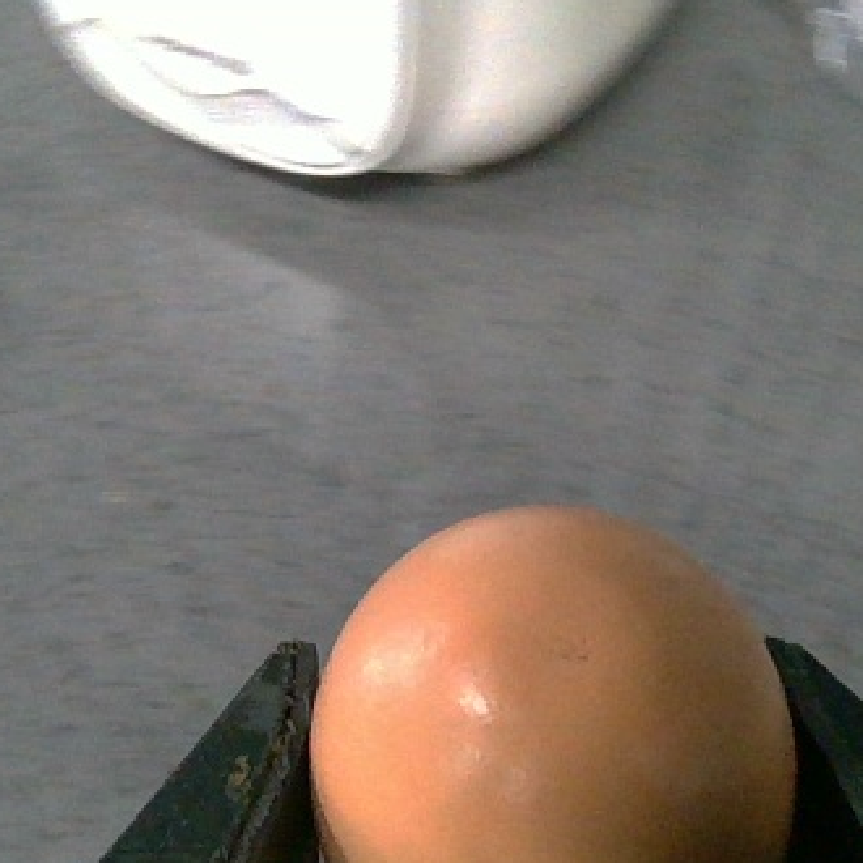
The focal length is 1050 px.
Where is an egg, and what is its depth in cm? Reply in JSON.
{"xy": [553, 736], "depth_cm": 7.5}
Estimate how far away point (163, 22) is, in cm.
32.6
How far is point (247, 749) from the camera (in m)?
0.081
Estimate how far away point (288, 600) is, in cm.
26.9
